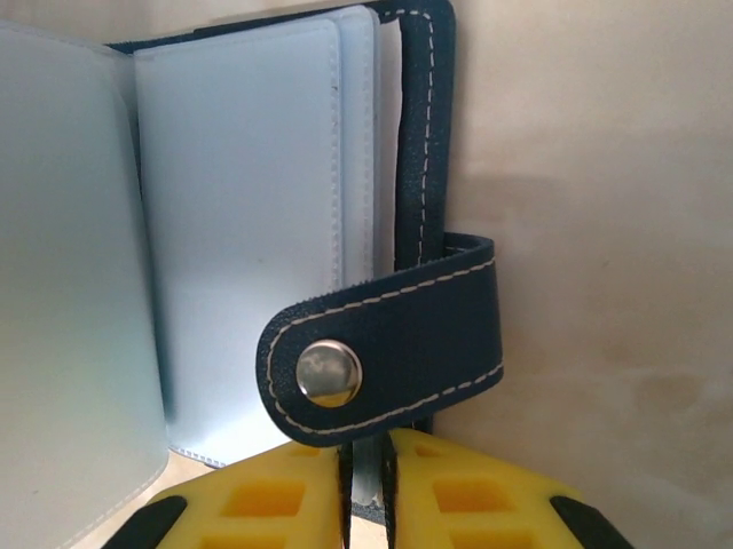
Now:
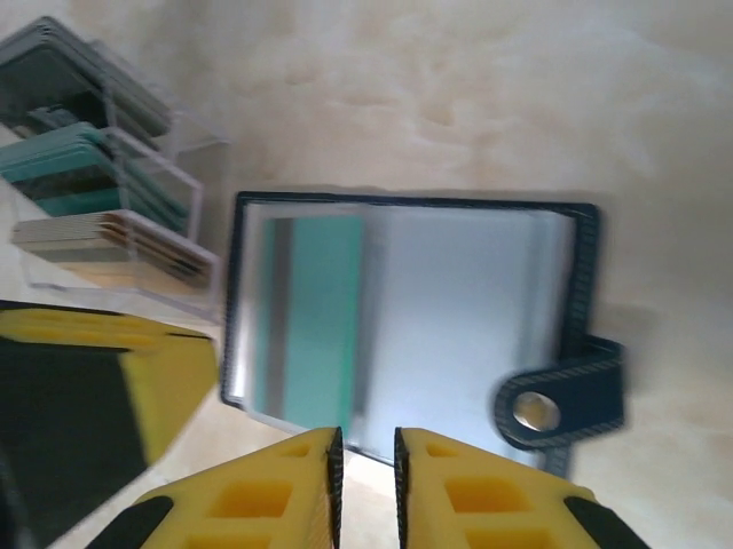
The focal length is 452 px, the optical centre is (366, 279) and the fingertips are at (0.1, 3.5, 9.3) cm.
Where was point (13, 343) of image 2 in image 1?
out of view
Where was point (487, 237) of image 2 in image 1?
[274, 77]
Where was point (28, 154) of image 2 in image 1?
out of view
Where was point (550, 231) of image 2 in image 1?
[356, 42]
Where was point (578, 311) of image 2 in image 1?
[429, 193]
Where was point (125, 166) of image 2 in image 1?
out of view
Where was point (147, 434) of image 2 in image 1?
out of view
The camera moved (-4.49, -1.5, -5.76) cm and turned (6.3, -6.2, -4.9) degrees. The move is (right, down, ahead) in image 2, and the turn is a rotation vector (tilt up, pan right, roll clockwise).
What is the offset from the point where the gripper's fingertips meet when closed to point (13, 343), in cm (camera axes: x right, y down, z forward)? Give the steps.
Match in image 1: out of view, so can't triangulate
Estimated depth ≈ 10.9 cm
Right of the camera ≈ -8.7 cm
Down from the camera ≈ 1.6 cm
Offset = (right, down, depth) - fingertips = (-8.7, 1.6, 10.9) - (0.1, 3.5, 9.3) = (-8.8, -1.9, 1.6) cm
Between the fingers? no
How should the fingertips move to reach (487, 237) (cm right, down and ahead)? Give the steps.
Match in image 1: (274, 77)
Lens distortion: small
Corrected for the turn = (274, 77) rotated by (-6.3, 6.2, 4.9) degrees = (341, 132)
Disparity in x = 341 - 487 = -146 px
Pixels from centre = 341 - 366 = -25 px
Depth = (focal length × move right - pixels from centre × move ahead) / disparity = (452 × (-4.49) - (-25) × (-5.76)) / (-146) = (-2029.48 - 144) / (-146) = -2173.48 / (-146) = 14.9 cm
Right of the camera = (x - centre x) × depth / focal length = (487 - 366) × 14.9 / 452 = 4.0 cm
Down from the camera = (y - centre y) × depth / focal length = (237 - 279) × 14.9 / 452 = -1.4 cm
Offset = (right, down, depth) - fingertips = (4.0, -1.4, 14.9) - (0.1, 3.5, 9.3) = (3.9, -4.9, 5.6) cm
Between the fingers? no
